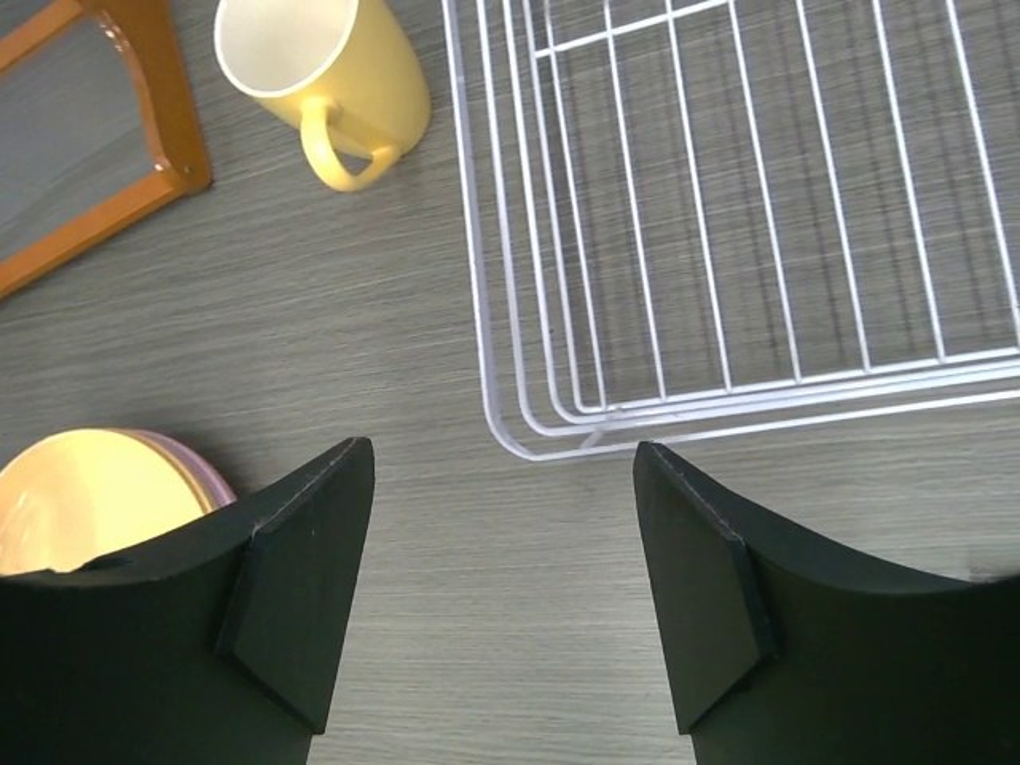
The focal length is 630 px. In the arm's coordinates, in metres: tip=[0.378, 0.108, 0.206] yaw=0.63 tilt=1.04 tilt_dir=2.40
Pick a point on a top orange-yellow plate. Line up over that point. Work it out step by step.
Top orange-yellow plate: at (86, 494)
Where the gripper would land: (623, 460)
Offset right in the image: about -0.350 m
Offset up in the image: about -0.025 m
Image right, in the arm's axes = (cos(yaw), sin(yaw)) = (cos(0.63), sin(0.63)) = (0.808, 0.589)
Image up, in the arm's axes = (-sin(yaw), cos(yaw)) = (-0.589, 0.808)
Move = offset right * image right + offset up * image up = -0.350 * (0.808, 0.589) + (-0.025) * (-0.589, 0.808) = (-0.268, -0.226) m
Target = tip + move = (0.378, 0.108) + (-0.268, -0.226) = (0.110, -0.118) m
Length of the move = sqrt((-0.268)^2 + (-0.226)^2) = 0.351 m
Lined up already (within 0.02 m)? 0.351 >= 0.02, so no
